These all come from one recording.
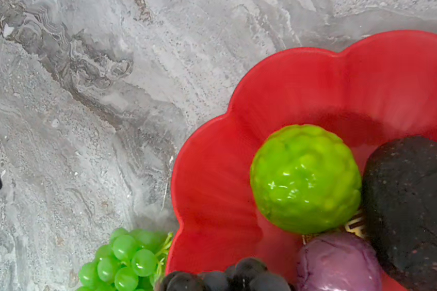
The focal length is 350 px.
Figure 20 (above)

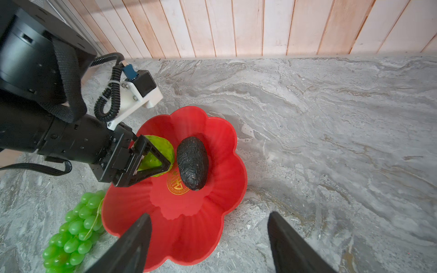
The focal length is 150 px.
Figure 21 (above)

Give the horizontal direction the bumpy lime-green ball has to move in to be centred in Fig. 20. left
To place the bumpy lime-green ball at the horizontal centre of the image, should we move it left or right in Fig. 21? right
